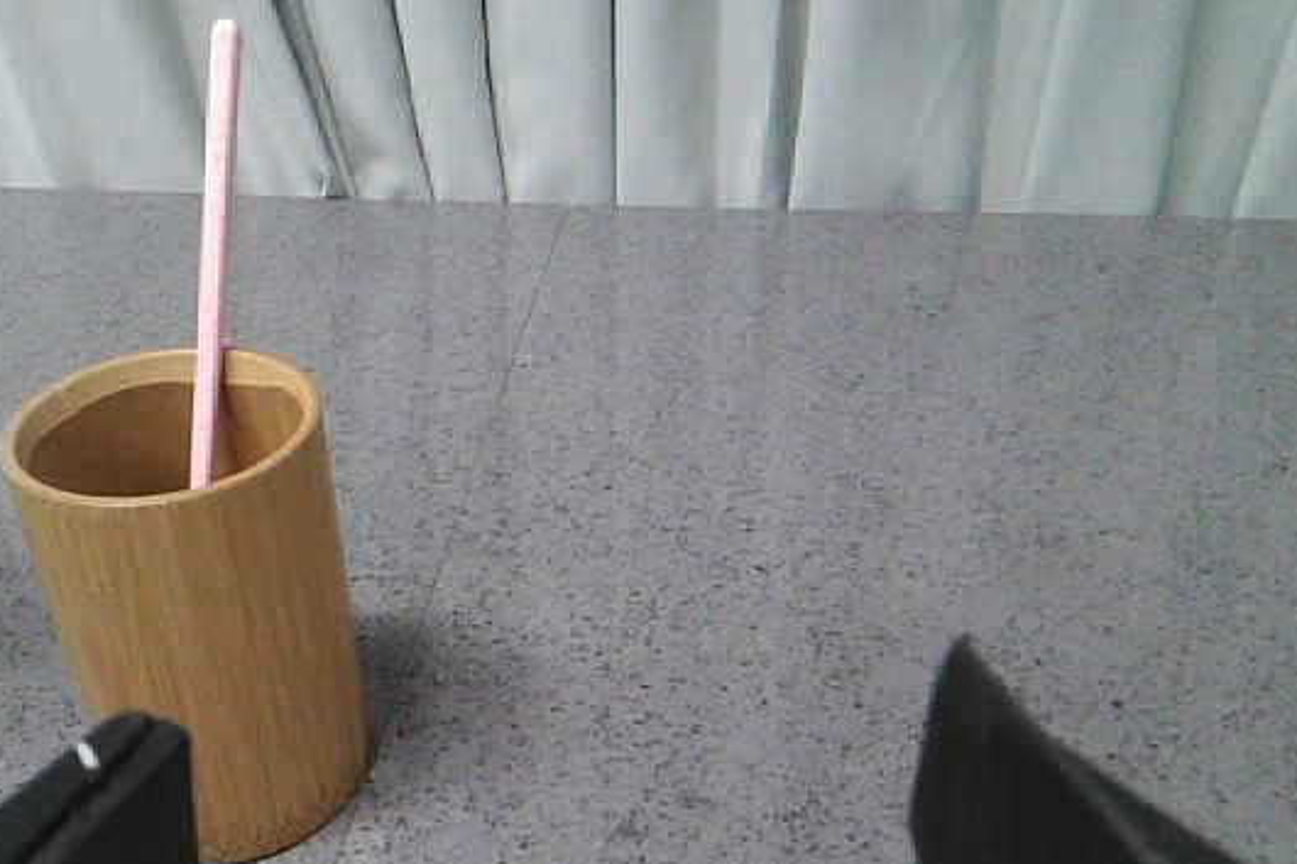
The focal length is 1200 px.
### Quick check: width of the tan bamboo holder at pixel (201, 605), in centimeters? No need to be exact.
I'd estimate 8 centimeters.

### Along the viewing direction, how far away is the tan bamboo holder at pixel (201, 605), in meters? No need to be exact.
The tan bamboo holder at pixel (201, 605) sits about 0.31 meters away.

